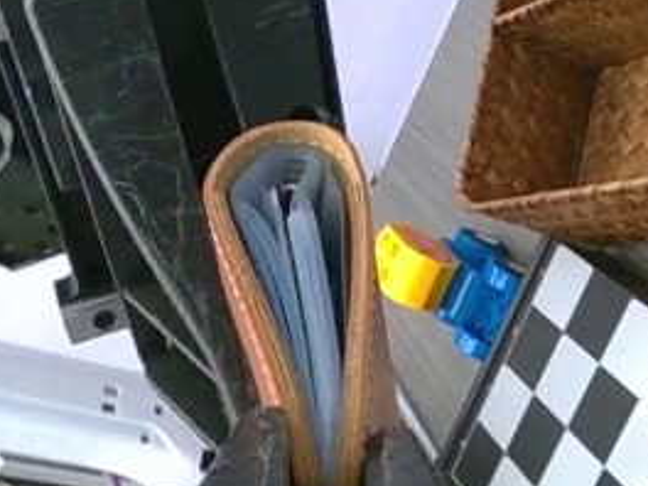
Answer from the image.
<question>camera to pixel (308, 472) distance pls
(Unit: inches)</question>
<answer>5.0 in</answer>
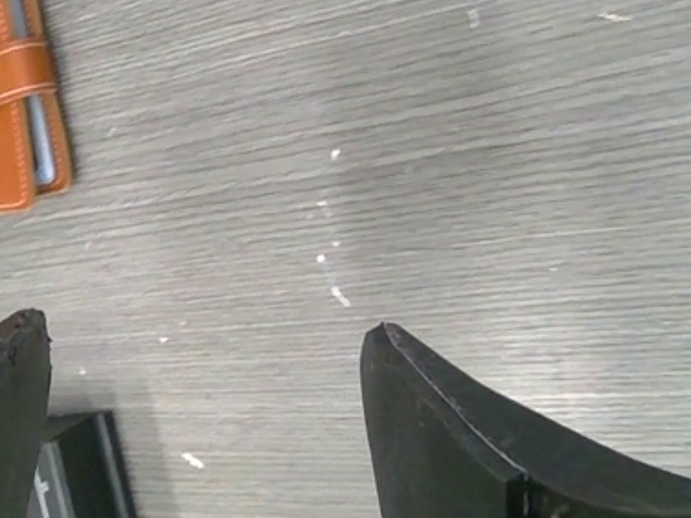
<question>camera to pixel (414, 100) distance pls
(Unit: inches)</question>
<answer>10.7 in</answer>
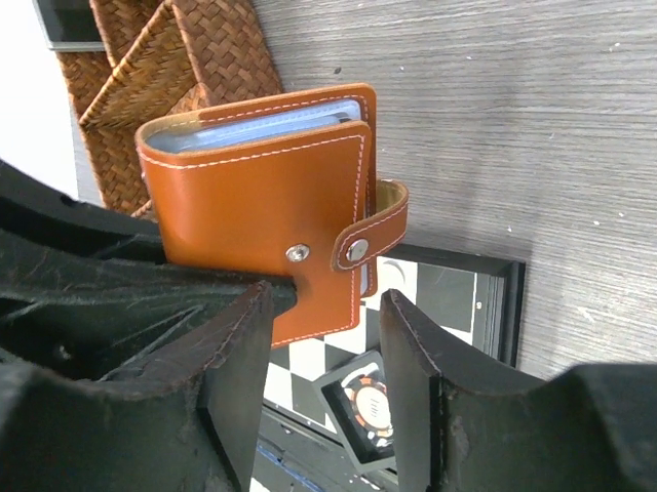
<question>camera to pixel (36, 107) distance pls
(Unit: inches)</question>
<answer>24.9 in</answer>
